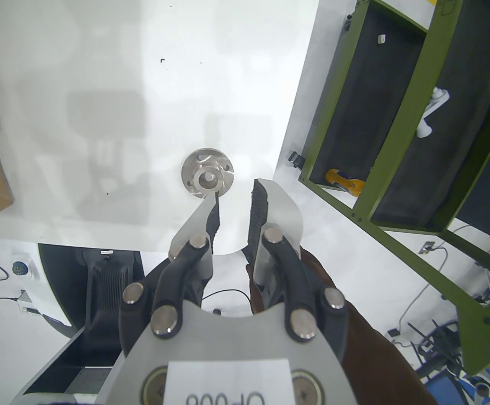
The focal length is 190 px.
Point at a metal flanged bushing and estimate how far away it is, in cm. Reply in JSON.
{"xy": [206, 170], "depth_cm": 18.3}
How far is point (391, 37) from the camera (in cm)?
60.8
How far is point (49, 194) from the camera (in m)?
0.193
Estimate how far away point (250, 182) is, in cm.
21.7
